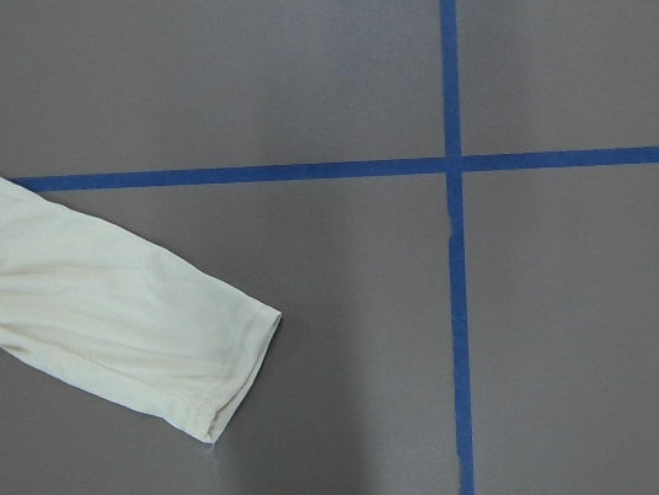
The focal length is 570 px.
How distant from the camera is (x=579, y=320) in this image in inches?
13.48

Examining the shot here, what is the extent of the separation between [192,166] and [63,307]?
125 millimetres

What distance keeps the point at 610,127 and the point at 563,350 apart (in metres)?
0.140

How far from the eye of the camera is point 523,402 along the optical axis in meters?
0.346

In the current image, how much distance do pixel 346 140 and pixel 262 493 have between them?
0.754ft

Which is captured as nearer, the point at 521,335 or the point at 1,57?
the point at 521,335

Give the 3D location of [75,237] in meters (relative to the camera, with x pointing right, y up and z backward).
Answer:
(-0.167, 0.007, -0.382)

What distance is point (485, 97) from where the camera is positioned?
350 millimetres

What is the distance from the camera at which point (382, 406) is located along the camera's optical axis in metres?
0.356

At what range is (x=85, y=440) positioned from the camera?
0.381 m

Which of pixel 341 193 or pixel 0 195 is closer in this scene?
pixel 341 193

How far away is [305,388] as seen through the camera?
14.29 inches

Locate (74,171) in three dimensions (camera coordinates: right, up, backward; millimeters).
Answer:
(-169, 50, -384)

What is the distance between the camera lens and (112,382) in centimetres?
37.5

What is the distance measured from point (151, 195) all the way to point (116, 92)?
72 millimetres

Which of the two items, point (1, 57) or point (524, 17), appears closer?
point (524, 17)

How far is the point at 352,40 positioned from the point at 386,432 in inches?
9.80

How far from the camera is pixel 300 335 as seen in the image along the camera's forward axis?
14.32 inches

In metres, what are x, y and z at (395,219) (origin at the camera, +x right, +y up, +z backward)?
(0.041, 0.017, -0.356)

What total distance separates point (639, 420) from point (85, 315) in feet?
1.165

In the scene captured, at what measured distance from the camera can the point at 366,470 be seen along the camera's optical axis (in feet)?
1.172
